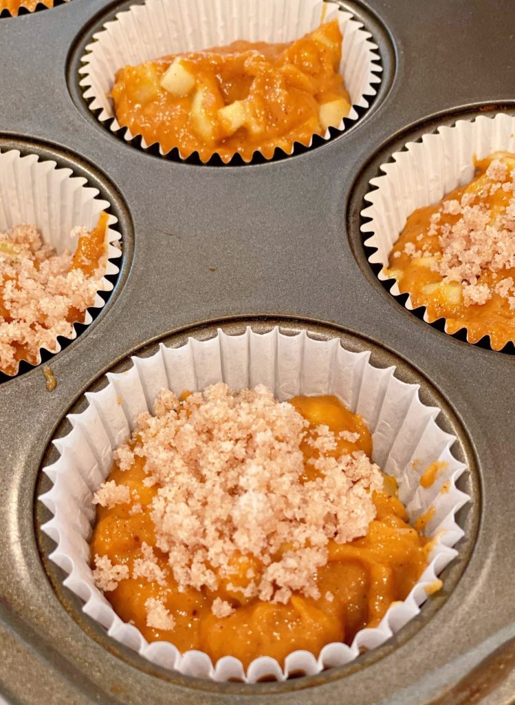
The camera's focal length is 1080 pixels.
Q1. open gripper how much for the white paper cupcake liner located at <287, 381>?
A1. About 7.0 cm, judging by the image.

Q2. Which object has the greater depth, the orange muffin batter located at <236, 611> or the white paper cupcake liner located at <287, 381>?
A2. The white paper cupcake liner is deeper.

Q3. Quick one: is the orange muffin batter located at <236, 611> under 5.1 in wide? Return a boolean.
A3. True

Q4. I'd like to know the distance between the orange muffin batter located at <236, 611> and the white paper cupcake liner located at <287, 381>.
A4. roughly 4.6 cm

